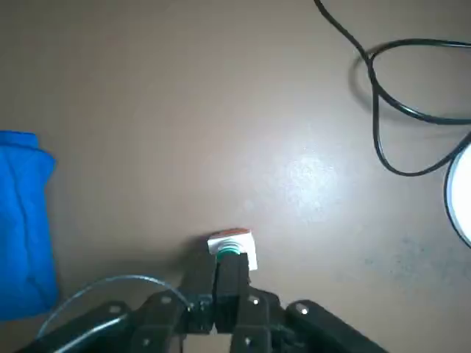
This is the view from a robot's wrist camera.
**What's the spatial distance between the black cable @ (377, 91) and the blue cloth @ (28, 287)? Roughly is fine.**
Around 37 cm.

